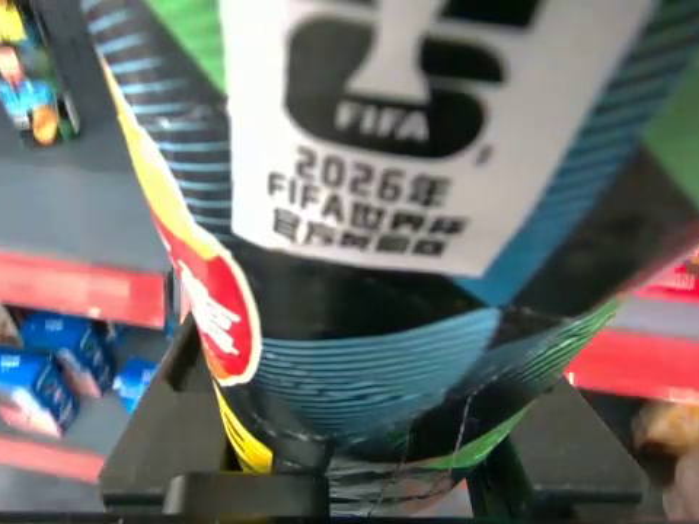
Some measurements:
> Find the distance between point (695,482) and the shelved can at (21,73). Report lengths in centimetres.
66.0 cm.
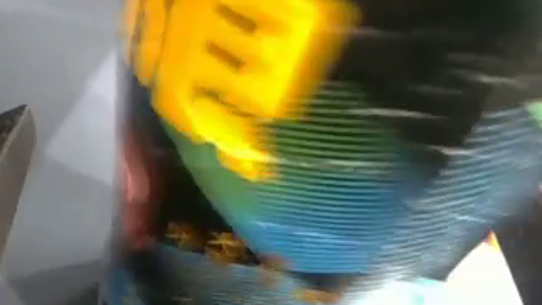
> Find the distance between point (83,4) and point (81,165). Report lengths in centimetres.
10.2 cm.
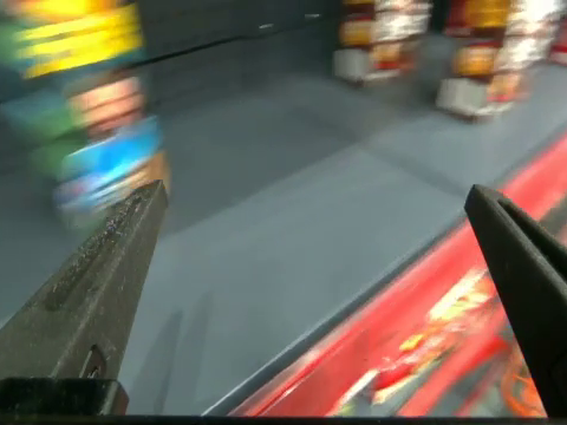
> Find the distance between point (157,174) and the bare shelf board at (298,202). Report lengths in centimetres.
10.1 cm.
